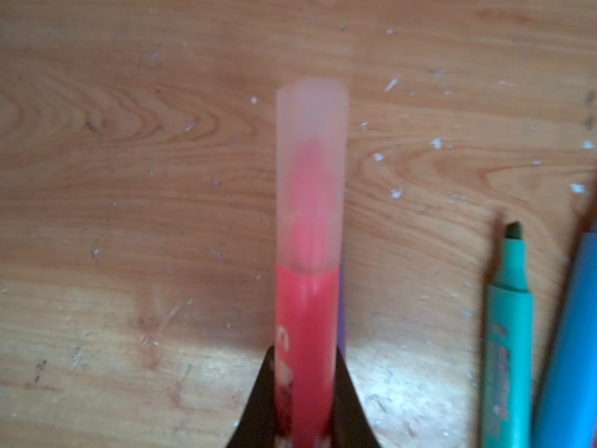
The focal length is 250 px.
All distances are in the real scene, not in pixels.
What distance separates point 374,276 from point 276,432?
71mm

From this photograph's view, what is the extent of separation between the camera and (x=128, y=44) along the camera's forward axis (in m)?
0.121

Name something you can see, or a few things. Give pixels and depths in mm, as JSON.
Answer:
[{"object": "tabletop", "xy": [88, 162], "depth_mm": 123}]

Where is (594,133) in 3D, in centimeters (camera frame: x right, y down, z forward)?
(13.3, -3.8, 11.2)

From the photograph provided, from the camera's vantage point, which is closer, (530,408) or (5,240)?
(530,408)

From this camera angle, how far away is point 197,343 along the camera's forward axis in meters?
0.123

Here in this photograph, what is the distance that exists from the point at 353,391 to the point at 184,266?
0.295 ft

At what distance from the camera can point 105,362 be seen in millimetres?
126

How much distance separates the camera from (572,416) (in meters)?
0.106

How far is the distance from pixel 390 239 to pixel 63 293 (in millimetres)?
162

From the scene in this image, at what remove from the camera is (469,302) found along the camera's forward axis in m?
0.117

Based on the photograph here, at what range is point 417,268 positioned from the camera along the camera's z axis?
0.384 feet

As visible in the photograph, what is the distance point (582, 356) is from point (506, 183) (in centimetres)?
7.2

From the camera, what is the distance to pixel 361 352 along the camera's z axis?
12.0cm

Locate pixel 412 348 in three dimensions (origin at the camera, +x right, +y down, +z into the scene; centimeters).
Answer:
(5.3, 5.4, 11.8)

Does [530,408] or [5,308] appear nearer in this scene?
[530,408]

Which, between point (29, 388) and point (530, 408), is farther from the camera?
point (29, 388)

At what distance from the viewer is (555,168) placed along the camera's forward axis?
0.370 feet
